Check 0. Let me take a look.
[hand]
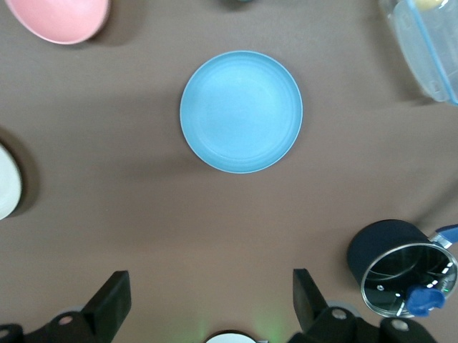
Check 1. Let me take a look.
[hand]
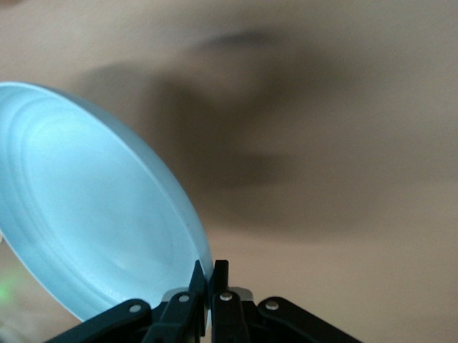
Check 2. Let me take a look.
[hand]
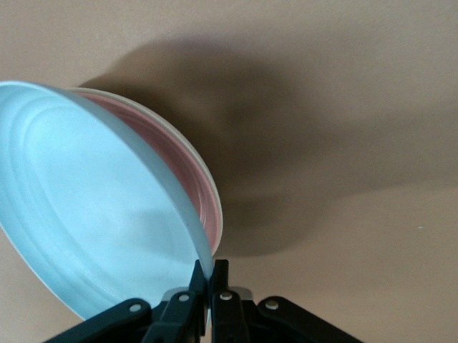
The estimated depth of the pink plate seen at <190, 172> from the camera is 17.5 centimeters.
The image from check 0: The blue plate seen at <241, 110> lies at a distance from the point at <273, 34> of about 12.7 centimeters.
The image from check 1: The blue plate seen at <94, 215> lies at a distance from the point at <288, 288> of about 25.7 centimeters.
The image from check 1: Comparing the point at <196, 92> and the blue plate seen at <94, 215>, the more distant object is the point at <196, 92>.
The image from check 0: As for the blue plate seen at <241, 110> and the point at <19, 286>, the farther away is the point at <19, 286>.
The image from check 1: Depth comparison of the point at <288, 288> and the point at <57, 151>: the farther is the point at <288, 288>.
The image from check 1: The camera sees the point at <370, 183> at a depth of 23.2 centimeters.
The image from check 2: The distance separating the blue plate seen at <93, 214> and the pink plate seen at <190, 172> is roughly 6.9 centimeters.
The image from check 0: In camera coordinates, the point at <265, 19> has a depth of 42.3 centimeters.
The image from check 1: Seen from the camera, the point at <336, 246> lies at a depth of 28.0 centimeters.
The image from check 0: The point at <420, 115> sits 47.6 centimeters from the camera.
